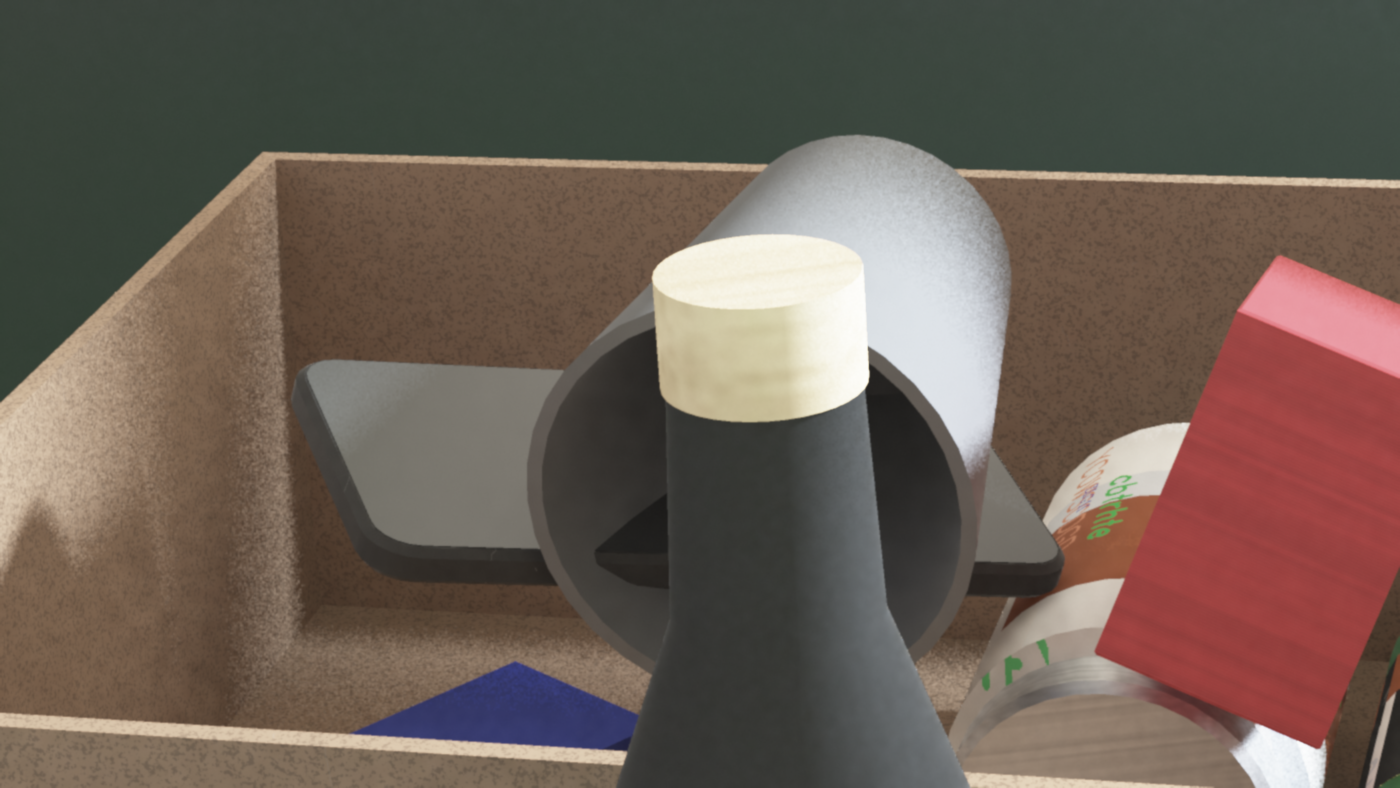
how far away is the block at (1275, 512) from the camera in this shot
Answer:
76.4 centimeters
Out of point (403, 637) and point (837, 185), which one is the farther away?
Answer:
Point (403, 637)
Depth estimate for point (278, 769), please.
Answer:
73.0 centimeters
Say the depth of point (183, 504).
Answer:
97.0 centimeters
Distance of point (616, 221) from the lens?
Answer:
100.2 centimeters
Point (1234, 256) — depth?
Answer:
96.7 centimeters
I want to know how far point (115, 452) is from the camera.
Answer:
93.1 centimeters
